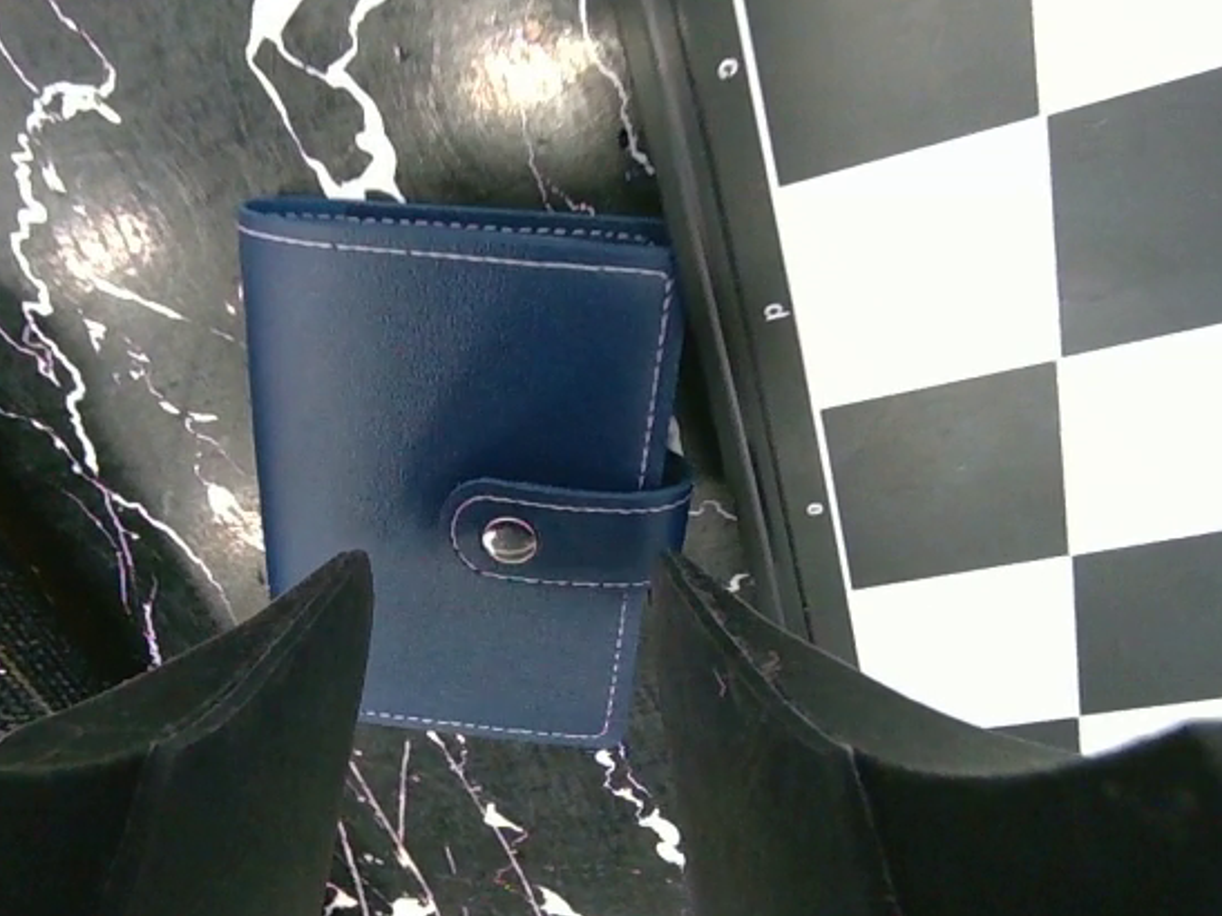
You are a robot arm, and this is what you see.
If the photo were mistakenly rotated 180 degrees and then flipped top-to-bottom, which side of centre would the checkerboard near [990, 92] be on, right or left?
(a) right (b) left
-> (b)
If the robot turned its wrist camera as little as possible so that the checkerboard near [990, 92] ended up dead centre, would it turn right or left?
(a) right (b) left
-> (a)
